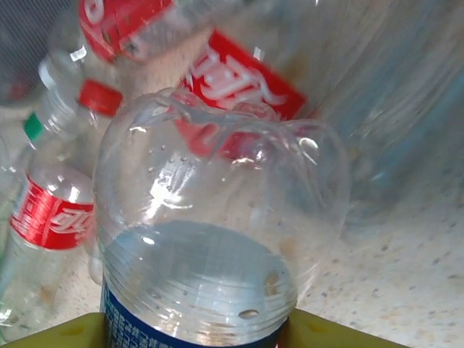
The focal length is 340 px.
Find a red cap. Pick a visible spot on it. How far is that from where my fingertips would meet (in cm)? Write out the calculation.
Where the fingertips would meet: at (194, 331), depth ~ 9.3 cm
Red cap: at (103, 99), depth ~ 23.8 cm
Ahead = object depth - fingertip depth = 23.8 - 9.3 = 14.5 cm
Right of the fingertips ~ -6.2 cm
Down from the fingertips ~ -11.0 cm
Straight-line distance = sqrt(ahead**2 + right**2 + down**2) = sqrt(14.5**2 + (-6.2)**2 + (-11.0)**2) = 19.2 cm
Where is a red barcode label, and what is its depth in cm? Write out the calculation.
Pixel: (53, 223)
Edge pixels: (16, 204), (86, 234)
Size in the image = sqrt((86 - 16)**2 + (234 - 204)**2) = 76 px
Physical size ~ 5.7 cm
Depth = focal length * physical size / size in the image = 340 * 5.7 / 76 = 25.5 cm
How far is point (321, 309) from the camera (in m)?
0.189
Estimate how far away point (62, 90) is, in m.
0.259
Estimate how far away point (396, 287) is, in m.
0.168
